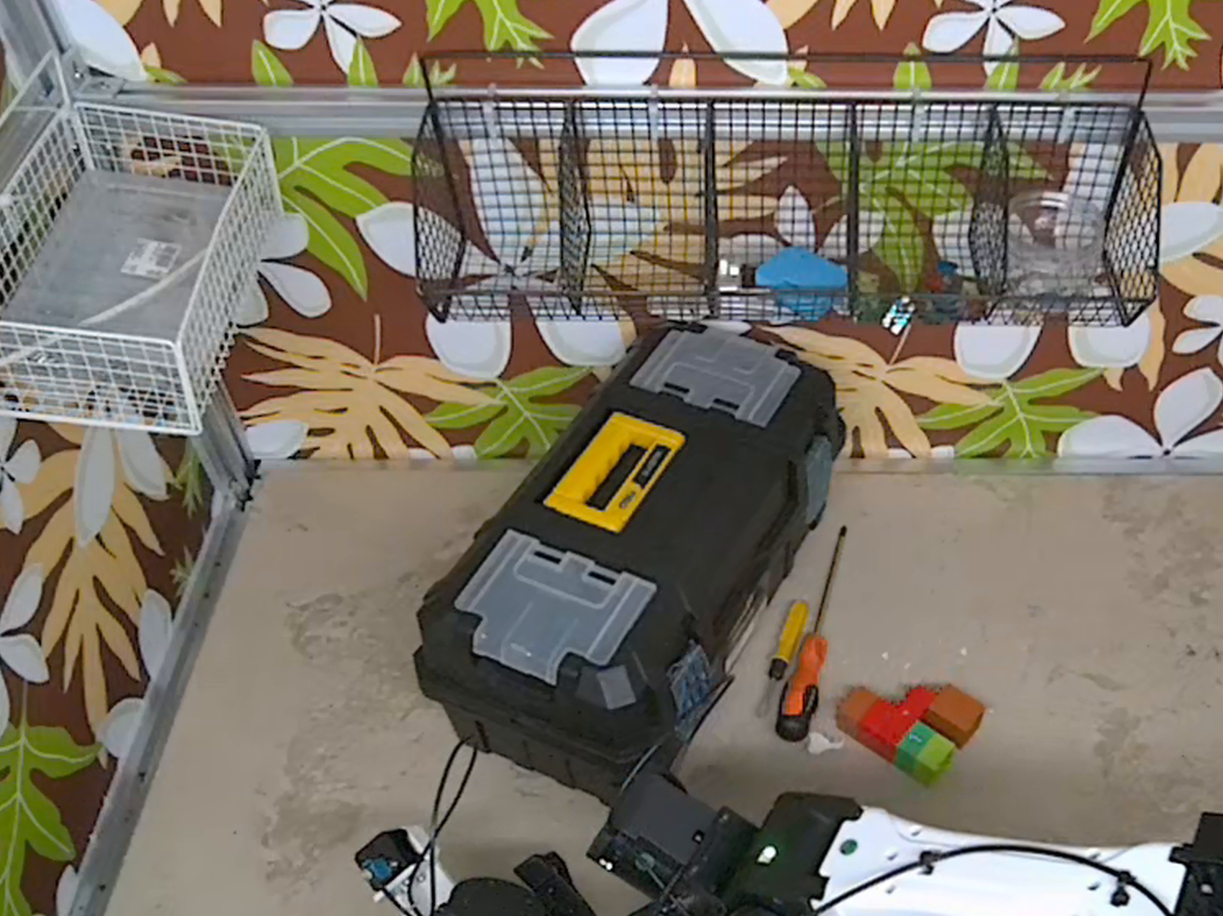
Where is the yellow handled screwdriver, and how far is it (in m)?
(795, 624), 1.092 m
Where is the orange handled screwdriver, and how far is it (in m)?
(806, 670), 1.056 m
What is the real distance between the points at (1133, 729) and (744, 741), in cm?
33.6
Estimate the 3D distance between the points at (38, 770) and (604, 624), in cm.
46.4
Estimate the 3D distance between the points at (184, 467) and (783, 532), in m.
0.615
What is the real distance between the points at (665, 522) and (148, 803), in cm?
49.5
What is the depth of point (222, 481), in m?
1.250
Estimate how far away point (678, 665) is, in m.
0.908
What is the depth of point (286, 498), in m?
1.233
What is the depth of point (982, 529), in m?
1.184
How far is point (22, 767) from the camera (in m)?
0.913
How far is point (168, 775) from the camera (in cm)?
101.2
